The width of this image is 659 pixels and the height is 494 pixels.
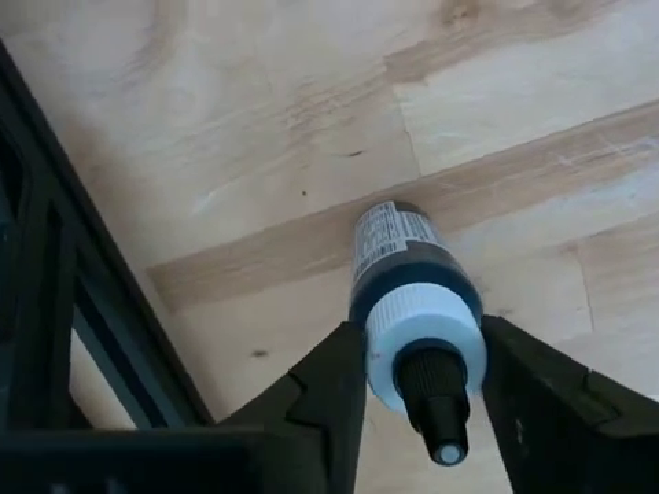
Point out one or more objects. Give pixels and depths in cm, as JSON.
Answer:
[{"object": "dark food coloring bottle", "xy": [409, 297], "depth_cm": 9.3}]

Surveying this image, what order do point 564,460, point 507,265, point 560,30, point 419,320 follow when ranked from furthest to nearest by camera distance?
point 507,265 → point 560,30 → point 419,320 → point 564,460

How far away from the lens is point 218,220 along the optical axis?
0.616ft

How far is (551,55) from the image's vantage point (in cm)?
15.5

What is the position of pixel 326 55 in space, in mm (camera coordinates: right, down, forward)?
(-1, -70, 163)

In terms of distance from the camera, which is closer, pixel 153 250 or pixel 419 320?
pixel 419 320

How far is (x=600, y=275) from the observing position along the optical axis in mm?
178

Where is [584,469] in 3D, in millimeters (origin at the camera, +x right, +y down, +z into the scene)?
(35, 31, 58)

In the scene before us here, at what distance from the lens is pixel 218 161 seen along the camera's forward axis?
17.9 cm

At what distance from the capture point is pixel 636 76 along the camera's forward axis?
0.153 metres

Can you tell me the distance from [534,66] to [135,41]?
5.73 inches

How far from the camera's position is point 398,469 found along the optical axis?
221 mm

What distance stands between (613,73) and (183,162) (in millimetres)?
167

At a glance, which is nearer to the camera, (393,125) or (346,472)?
(346,472)

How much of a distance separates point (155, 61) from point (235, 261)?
81mm

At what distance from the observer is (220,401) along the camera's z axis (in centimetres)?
21.7

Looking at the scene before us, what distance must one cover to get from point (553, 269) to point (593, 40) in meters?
0.089

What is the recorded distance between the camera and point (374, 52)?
16.1 cm
